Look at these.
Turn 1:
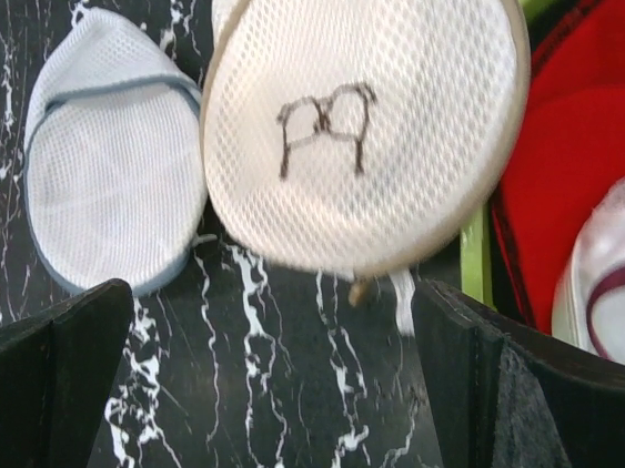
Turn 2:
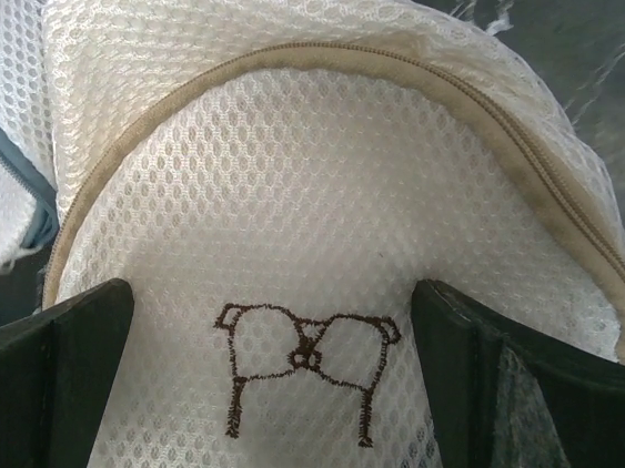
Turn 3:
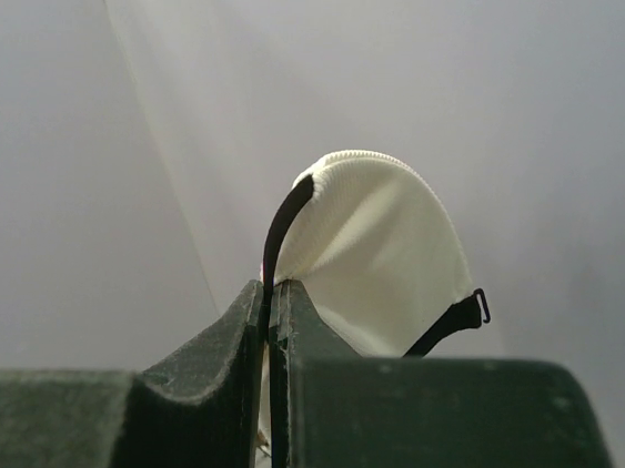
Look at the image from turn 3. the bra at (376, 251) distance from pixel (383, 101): 26.4 cm.
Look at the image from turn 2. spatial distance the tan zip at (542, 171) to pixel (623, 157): 7.0 cm.
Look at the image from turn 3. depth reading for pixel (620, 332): 31.5 cm.
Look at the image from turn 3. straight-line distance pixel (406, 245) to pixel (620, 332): 23.4 cm.
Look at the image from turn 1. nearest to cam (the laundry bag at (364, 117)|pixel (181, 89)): The laundry bag at (364, 117).
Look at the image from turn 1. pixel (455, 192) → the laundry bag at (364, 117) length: 4.8 cm.
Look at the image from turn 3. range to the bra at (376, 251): 15.7 cm.
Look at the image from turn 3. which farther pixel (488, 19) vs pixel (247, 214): Pixel (247, 214).
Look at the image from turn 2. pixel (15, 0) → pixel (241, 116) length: 10.4 cm.
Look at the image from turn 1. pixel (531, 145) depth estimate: 20.7 cm.
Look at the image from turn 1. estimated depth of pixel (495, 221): 21.1 cm.
